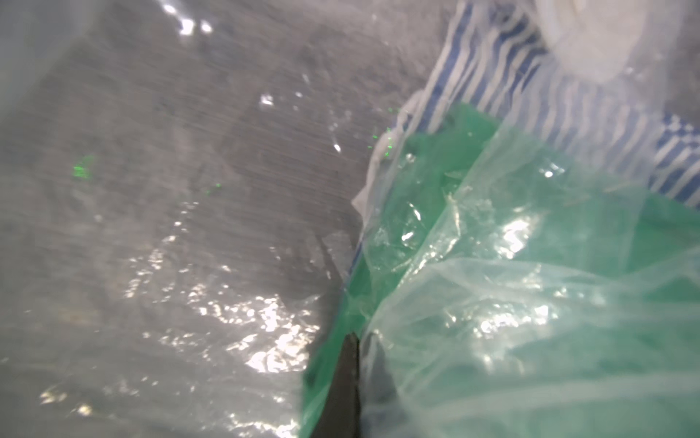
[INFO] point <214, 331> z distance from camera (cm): 12
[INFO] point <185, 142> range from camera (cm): 11
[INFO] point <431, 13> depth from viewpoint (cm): 12
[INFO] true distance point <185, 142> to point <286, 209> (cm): 5
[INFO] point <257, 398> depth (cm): 13
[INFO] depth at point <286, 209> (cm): 12
